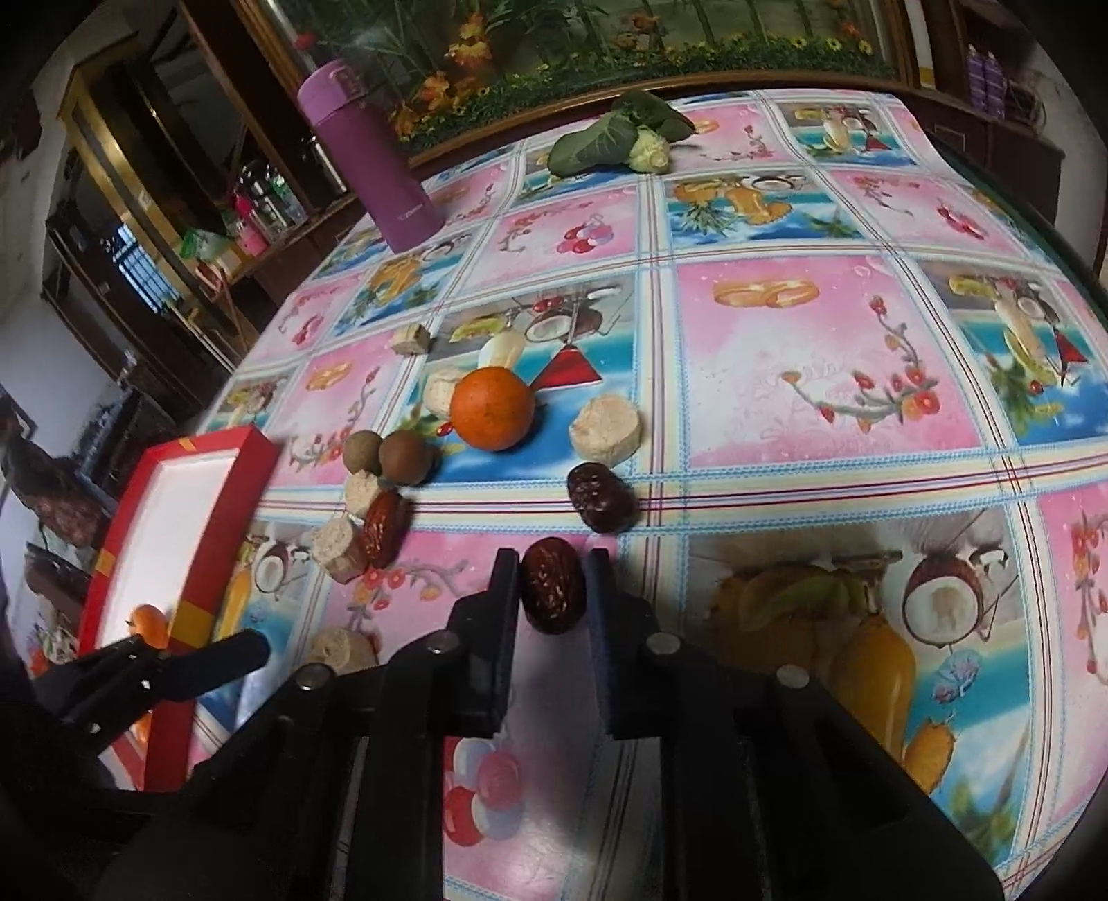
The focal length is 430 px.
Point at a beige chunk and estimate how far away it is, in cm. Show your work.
Position in the image: (606, 433)
Opposite edges: (580, 411), (634, 450)
Size in pixels = √((634 − 580)² + (450 − 411)²) = 67 px
True size ≈ 2.4 cm
Distance = focal length × true size / size in pixels = 430 × 2.4 / 67 = 15.4 cm
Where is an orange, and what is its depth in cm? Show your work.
Position in the image: (494, 402)
Opposite edges: (478, 448), (505, 368)
Size in pixels = √((505 − 478)² + (448 − 368)²) = 84 px
True size ≈ 3.3 cm
Distance = focal length × true size / size in pixels = 430 × 3.3 / 84 = 16.9 cm
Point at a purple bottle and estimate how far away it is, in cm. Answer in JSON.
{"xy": [355, 132], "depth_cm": 28.0}
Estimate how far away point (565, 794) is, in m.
0.093
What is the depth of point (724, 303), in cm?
18.0
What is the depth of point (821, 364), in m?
0.143
